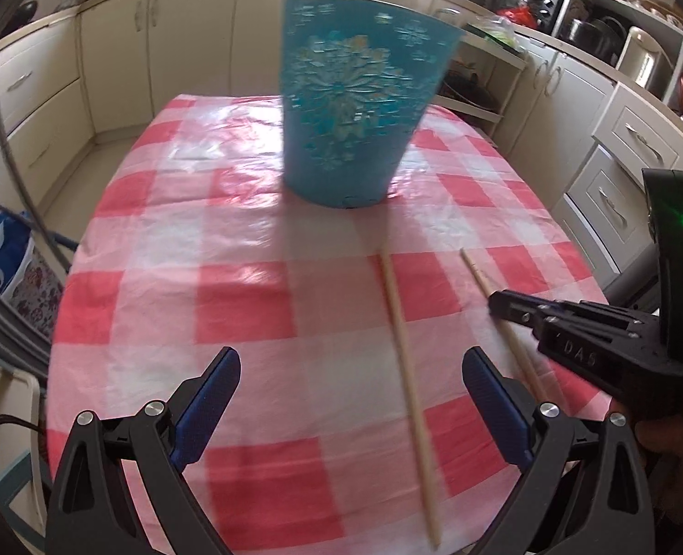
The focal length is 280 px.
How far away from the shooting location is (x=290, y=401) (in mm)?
131

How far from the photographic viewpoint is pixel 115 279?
14.4 cm

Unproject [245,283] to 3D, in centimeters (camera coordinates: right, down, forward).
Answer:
(-5.9, 0.4, 16.7)

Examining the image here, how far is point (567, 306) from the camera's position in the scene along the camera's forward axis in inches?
5.86

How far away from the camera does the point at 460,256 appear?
0.714 feet

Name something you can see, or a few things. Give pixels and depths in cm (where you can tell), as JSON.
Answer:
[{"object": "bench", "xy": [241, 302], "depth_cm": 15.9}, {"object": "blue bag", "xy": [4, 257]}]

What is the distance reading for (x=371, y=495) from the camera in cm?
10.6

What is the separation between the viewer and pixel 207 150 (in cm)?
24.2

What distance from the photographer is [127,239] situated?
16.4 cm

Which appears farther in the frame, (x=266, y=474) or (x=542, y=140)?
(x=542, y=140)

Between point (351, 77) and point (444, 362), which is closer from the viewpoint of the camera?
point (351, 77)

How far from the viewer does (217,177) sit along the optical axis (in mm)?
220

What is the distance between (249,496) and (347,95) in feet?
0.72

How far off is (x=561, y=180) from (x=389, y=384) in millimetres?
996

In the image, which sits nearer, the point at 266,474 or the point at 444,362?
the point at 266,474

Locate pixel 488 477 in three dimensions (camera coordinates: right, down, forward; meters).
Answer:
(0.082, 0.115, 0.115)

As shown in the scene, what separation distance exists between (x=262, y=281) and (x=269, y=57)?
1.12 meters

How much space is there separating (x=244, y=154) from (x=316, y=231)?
0.12 meters
